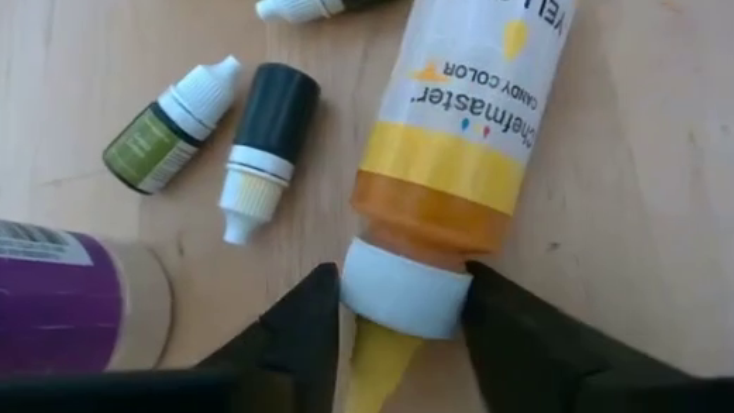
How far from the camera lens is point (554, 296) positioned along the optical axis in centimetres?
10.3

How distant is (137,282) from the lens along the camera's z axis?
119 mm

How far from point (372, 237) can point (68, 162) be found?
124 mm

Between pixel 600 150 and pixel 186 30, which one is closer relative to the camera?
pixel 600 150

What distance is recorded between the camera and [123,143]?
126 millimetres

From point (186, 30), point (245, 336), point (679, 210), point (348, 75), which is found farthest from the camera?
point (186, 30)

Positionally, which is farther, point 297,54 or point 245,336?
point 297,54

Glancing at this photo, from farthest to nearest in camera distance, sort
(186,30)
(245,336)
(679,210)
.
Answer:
(186,30)
(679,210)
(245,336)

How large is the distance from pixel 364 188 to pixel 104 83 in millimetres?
121

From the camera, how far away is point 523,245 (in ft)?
0.352

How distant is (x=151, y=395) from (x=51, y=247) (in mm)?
84

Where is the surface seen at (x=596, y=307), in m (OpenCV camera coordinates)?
(0.050, 0.022, 0.100)

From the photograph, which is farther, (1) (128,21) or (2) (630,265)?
(1) (128,21)

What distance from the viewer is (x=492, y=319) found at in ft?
0.285

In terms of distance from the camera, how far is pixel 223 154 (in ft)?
0.448

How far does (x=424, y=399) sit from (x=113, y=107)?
13.6 centimetres

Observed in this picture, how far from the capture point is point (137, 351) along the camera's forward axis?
119 mm

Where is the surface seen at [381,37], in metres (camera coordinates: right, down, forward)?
(0.004, -0.048, 0.129)

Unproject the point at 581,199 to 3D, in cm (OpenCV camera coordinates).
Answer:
(4.9, -0.2, 10.6)

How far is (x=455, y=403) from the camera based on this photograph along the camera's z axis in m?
0.105

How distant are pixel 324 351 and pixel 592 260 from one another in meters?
0.064

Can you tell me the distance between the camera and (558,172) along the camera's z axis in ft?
0.355

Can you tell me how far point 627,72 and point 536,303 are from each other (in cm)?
6.4
